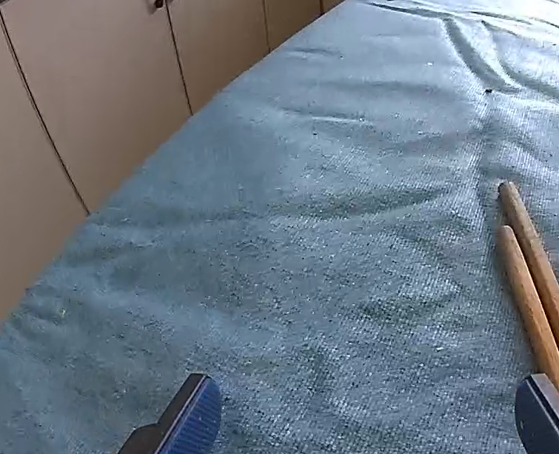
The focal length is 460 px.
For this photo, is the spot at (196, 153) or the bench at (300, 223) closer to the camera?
the bench at (300, 223)
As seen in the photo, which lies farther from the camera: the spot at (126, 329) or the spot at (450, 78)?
the spot at (450, 78)
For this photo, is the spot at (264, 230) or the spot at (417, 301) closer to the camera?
the spot at (417, 301)
